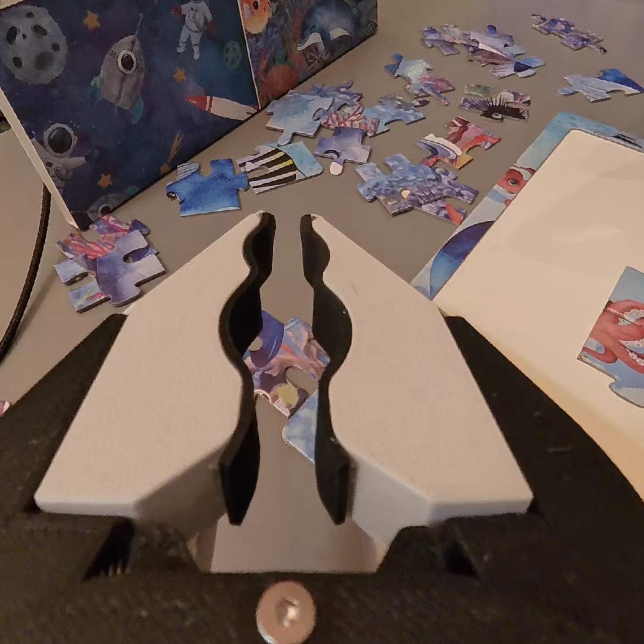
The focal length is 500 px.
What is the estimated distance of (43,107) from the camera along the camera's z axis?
21.8cm

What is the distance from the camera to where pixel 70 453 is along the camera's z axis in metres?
0.070

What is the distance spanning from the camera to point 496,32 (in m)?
0.408

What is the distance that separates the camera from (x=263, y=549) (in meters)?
0.187

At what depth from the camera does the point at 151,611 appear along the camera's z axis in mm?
53

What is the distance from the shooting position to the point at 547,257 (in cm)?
27.0

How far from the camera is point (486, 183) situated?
0.996 ft
